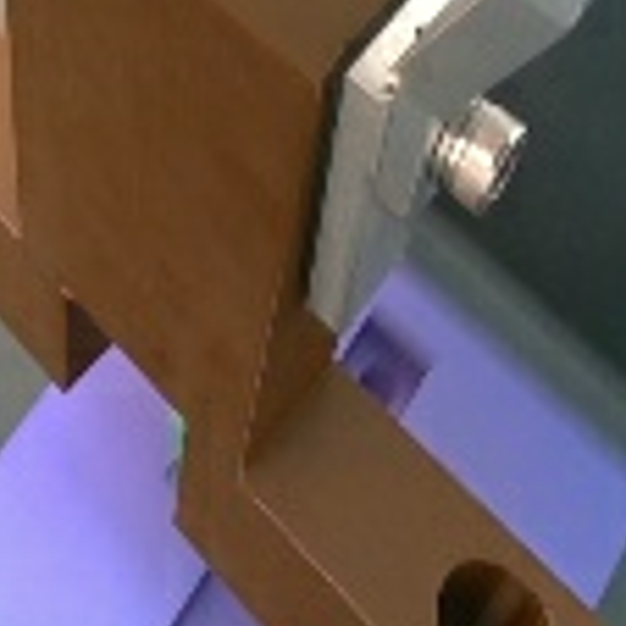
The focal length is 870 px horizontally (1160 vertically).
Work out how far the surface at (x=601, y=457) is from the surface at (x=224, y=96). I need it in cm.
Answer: ~33.5 centimeters
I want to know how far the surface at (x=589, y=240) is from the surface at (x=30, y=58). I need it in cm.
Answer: roughly 36.8 centimeters
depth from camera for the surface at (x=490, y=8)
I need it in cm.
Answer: Maybe 9.8 centimeters.
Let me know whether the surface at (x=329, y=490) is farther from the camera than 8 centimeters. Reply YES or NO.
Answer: YES
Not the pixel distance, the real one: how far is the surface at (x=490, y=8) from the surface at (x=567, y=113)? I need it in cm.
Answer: Estimated: 35.5 centimeters.
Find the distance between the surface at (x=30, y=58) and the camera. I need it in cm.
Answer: Somewhere near 14.0 centimeters.
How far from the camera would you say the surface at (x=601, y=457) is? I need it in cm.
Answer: Depth: 41.2 centimeters.
